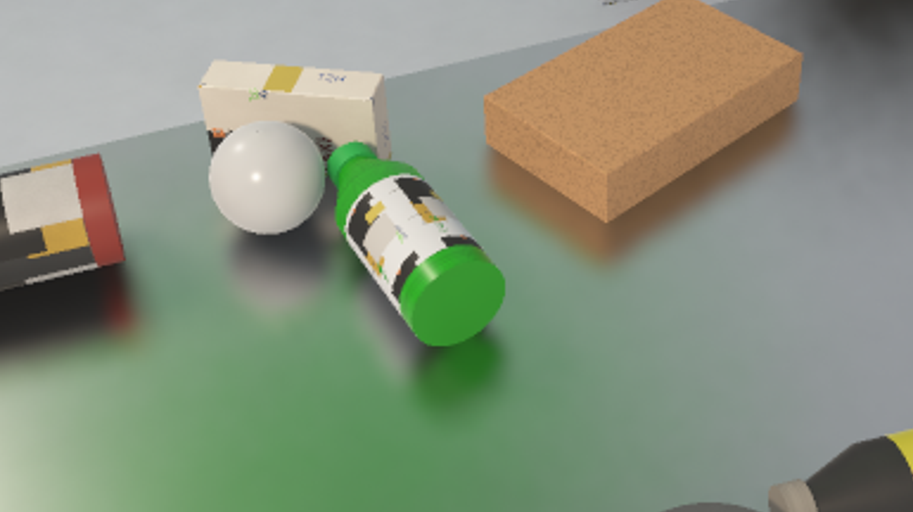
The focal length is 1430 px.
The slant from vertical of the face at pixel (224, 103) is 0 deg.
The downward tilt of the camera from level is 42 deg.
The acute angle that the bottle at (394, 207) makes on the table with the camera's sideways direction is 63 deg.
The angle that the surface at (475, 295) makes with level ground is 90 deg.
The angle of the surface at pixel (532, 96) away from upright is 90 deg.
